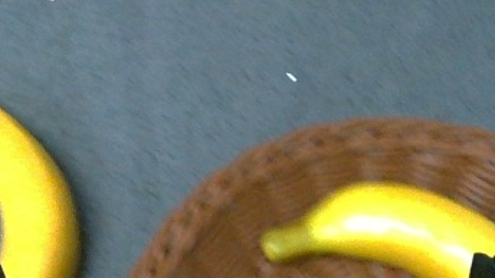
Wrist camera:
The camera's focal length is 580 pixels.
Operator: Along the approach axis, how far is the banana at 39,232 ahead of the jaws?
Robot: 5.8 in along the approach axis.
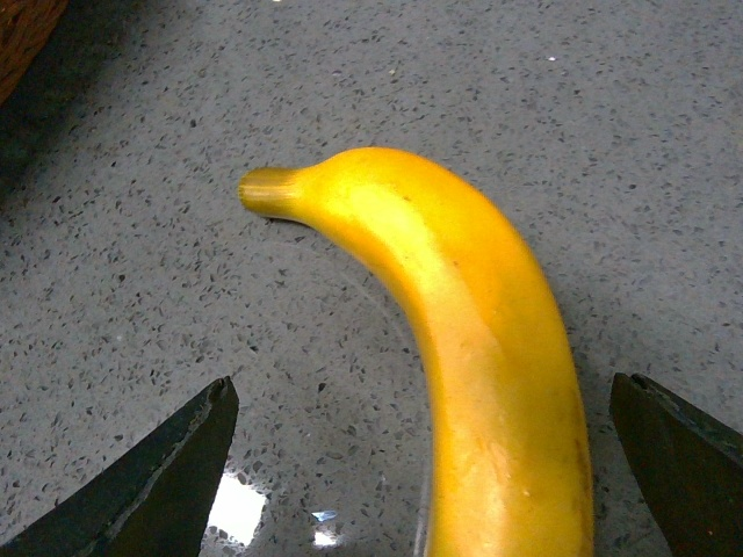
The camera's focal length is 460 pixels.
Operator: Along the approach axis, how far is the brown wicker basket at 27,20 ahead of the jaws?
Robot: 4.5 in along the approach axis.
